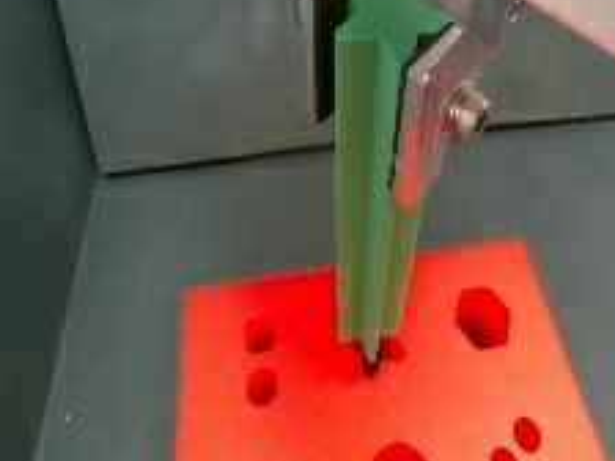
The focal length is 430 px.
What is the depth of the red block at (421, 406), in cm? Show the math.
Physical size ≈ 22.8 cm
Endpoints: (182, 406), (583, 406)
Size in the image = 583 − 182 = 401 px
Depth = focal length × physical size / size in the image = 430 × 22.8 / 401 = 24.4 cm
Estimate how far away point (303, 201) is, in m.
0.379
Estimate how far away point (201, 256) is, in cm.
35.0
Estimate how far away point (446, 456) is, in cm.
23.1
